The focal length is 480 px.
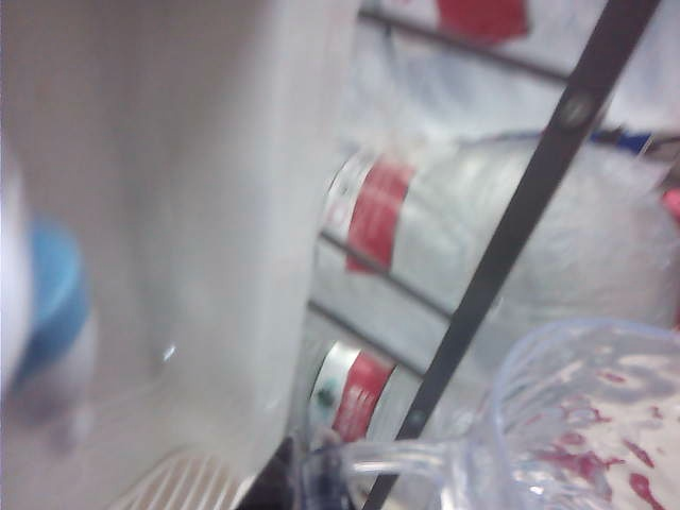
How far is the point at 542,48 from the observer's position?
0.910 ft

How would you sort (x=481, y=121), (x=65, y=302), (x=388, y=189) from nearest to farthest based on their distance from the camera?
(x=65, y=302)
(x=481, y=121)
(x=388, y=189)

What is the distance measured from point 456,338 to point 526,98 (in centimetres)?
18.1

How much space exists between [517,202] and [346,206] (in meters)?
0.230

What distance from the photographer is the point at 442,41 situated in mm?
309

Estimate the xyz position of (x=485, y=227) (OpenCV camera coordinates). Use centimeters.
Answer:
(11.4, -2.4, 40.5)

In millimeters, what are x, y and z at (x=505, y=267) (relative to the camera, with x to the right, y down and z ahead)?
(102, 7, 316)

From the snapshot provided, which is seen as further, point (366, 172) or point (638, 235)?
point (366, 172)

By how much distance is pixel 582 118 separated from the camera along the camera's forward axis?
0.785 ft

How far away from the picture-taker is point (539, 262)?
38.2 cm

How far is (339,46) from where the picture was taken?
13.50 inches

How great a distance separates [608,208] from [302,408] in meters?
0.493

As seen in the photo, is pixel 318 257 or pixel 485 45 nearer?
pixel 485 45

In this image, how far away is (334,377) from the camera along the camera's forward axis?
0.651 metres

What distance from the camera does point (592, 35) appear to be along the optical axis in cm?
22.0

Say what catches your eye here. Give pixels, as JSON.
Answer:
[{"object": "cold water outlet", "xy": [53, 292]}, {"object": "plastic mug", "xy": [595, 426]}]

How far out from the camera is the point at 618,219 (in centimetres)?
38.4

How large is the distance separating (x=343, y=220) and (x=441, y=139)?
0.455ft
